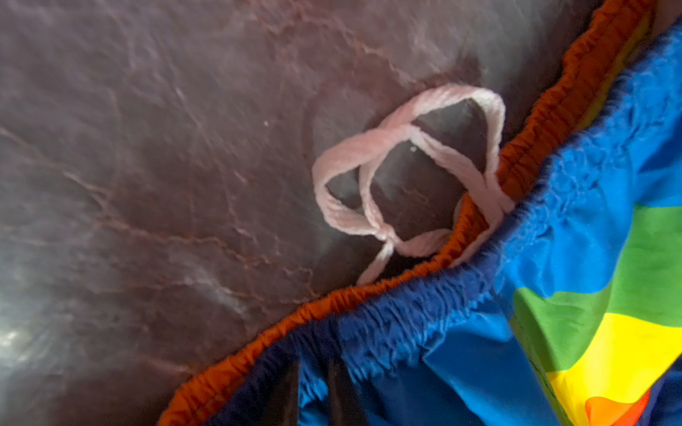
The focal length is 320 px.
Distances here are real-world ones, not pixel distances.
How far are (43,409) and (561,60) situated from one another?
0.190 m

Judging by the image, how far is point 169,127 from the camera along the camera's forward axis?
6.4cm

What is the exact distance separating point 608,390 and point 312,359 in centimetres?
18.6

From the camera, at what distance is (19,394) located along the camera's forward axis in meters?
0.065

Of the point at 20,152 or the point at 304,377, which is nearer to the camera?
the point at 20,152

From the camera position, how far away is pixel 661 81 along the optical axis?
12.0 centimetres

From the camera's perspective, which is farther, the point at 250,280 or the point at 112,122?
the point at 250,280

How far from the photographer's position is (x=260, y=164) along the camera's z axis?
77mm

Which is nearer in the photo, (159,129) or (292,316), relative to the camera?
(159,129)

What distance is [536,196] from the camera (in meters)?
0.113

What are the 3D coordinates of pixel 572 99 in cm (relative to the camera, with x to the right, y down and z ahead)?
(8.7, -4.1, 12.7)

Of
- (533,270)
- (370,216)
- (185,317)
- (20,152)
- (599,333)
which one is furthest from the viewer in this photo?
(599,333)

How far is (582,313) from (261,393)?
13.9 cm

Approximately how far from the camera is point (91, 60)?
0.178 ft

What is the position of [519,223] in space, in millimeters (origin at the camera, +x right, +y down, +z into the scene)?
(58, 3, 110)

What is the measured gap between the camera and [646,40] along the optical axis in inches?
5.07

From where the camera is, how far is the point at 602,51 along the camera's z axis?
12.8 cm

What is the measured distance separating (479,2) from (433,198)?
5.8 centimetres

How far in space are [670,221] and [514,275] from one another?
9.1 centimetres

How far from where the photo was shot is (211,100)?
0.067 metres

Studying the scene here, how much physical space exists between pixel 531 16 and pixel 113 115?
130 millimetres

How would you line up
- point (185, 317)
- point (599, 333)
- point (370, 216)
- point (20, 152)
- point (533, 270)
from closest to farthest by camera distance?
point (20, 152) → point (185, 317) → point (370, 216) → point (533, 270) → point (599, 333)

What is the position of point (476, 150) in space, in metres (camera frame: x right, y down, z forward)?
(0.048, -0.021, 0.117)
